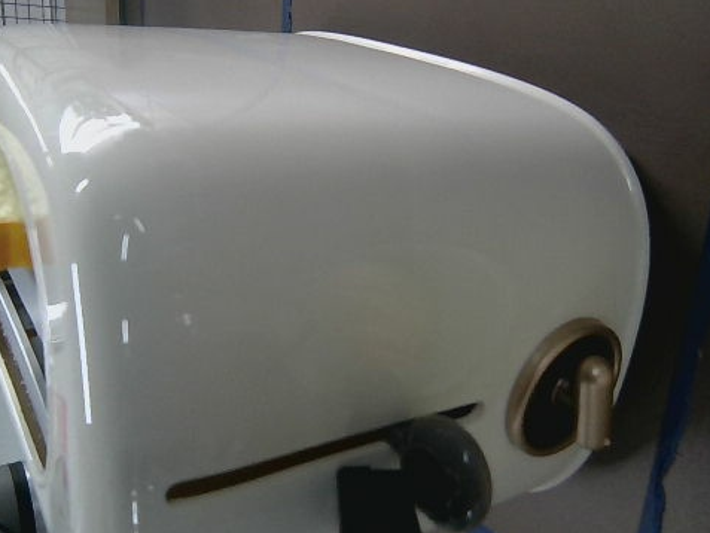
the depth at the spot at pixel (265,171), in cm? Digits only.
13.3

Tell me: the spot at pixel (84,413) or the spot at pixel (429,475), which is nearer the camera?
spot at pixel (84,413)

Give the depth of the spot at pixel (621,337) relative to the camera. (Unit: cm) Digits only.
18.6

So which is further, the spot at pixel (485,60) or the spot at pixel (657,194)?
spot at pixel (485,60)

please estimate depth for the spot at pixel (317,369)
(Unit: cm) Digits only.
14.0

